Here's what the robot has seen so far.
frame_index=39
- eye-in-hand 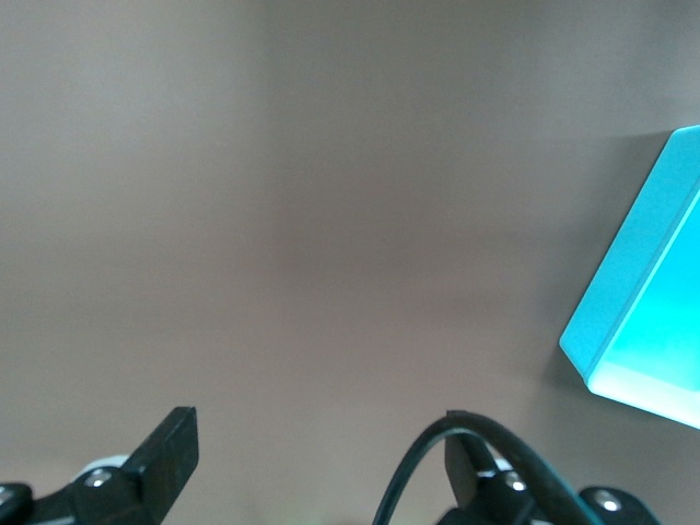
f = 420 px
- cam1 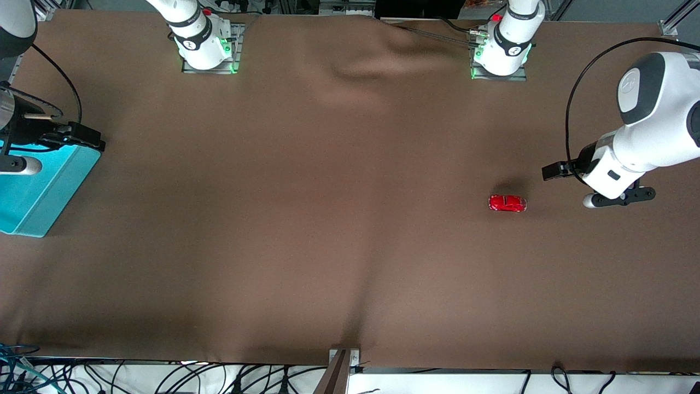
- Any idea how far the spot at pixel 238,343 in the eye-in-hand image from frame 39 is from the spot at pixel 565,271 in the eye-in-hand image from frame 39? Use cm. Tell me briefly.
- About 42.4 cm apart.
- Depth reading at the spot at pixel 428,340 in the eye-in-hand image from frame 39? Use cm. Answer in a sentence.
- It's 54.7 cm away.
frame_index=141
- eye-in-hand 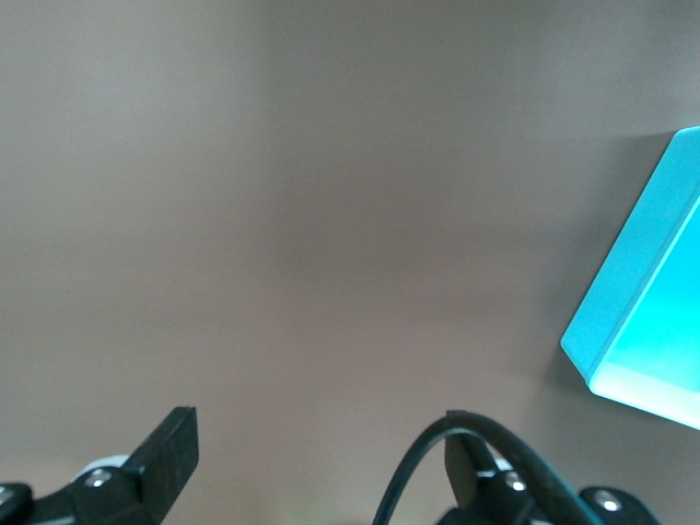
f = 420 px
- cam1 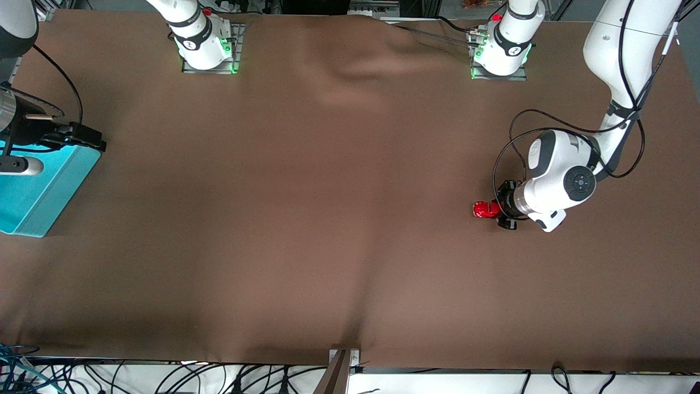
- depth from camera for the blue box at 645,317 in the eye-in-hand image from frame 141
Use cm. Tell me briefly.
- Looks like 55.9 cm.
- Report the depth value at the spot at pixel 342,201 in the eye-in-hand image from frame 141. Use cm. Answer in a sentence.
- It's roughly 49.6 cm from the lens.
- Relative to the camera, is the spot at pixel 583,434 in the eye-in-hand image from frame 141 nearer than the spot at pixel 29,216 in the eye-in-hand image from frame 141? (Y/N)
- N
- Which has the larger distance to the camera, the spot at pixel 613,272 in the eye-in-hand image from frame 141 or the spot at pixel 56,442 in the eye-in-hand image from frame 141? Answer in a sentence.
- The spot at pixel 56,442 in the eye-in-hand image from frame 141 lies farther out.
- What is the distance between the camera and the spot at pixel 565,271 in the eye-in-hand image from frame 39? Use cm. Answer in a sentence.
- I'd estimate 52.2 cm.
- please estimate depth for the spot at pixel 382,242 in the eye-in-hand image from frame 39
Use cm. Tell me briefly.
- Estimated at 51.1 cm.
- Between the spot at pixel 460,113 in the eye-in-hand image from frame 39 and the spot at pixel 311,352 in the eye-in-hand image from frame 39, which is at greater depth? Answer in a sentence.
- I'd go with the spot at pixel 311,352 in the eye-in-hand image from frame 39.
